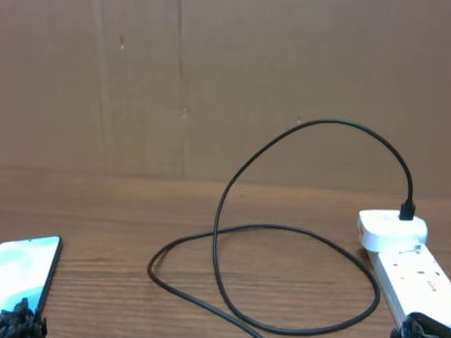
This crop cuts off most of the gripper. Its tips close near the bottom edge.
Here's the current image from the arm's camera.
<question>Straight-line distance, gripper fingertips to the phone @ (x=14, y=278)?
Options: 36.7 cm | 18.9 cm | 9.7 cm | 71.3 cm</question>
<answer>36.7 cm</answer>
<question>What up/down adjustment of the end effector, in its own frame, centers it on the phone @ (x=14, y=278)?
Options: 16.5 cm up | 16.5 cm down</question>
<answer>16.5 cm down</answer>
